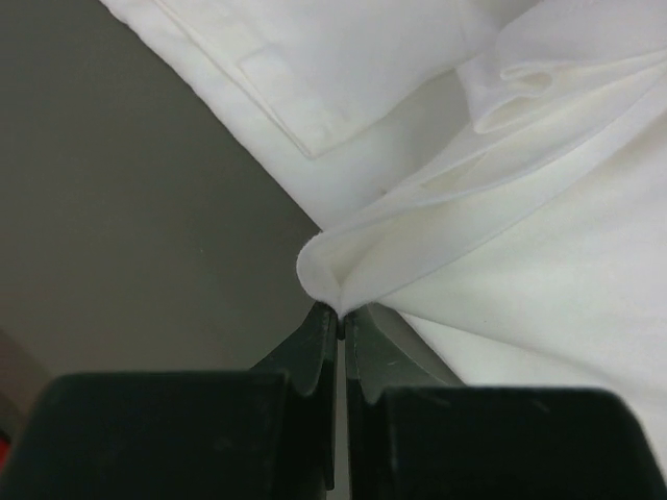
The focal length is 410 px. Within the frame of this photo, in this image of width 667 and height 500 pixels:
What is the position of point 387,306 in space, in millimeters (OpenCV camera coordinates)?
(21, 25, 180)

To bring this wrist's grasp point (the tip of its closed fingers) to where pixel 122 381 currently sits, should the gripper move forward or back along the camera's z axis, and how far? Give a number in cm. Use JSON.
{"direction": "back", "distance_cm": 11.5}

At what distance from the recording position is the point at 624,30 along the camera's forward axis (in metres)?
0.132

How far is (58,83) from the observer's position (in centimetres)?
21.5

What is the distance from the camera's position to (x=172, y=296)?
0.213 metres

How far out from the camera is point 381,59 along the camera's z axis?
0.580 ft

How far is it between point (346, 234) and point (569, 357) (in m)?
0.110

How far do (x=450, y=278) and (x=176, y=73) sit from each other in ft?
0.537

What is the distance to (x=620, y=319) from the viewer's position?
0.161 meters

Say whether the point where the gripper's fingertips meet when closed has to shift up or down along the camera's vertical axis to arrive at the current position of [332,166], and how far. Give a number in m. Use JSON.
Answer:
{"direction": "up", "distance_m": 0.057}

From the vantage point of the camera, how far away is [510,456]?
30 millimetres

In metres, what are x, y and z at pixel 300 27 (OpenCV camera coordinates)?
(-0.017, -0.100, 0.182)

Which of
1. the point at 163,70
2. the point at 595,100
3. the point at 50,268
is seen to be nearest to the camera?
the point at 595,100

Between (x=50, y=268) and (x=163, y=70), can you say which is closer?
(x=163, y=70)

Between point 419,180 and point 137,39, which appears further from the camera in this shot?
point 137,39

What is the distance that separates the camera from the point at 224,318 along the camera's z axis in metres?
0.207

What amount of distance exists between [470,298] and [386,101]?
92 millimetres

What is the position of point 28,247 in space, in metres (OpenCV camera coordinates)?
(-0.178, -0.002, 0.231)

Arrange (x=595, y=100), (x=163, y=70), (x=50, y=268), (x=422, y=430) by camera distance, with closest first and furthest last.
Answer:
(x=422, y=430)
(x=595, y=100)
(x=163, y=70)
(x=50, y=268)

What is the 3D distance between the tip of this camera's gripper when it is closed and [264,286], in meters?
0.064

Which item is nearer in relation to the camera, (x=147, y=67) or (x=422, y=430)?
(x=422, y=430)

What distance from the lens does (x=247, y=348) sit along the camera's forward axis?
0.676ft

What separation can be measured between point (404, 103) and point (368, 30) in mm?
36

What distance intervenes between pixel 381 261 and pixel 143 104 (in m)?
0.153

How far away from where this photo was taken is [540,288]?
16.6cm

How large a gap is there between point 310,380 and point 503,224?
0.323 feet

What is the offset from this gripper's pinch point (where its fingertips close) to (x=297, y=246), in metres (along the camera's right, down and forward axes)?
(-0.021, -0.021, 0.045)
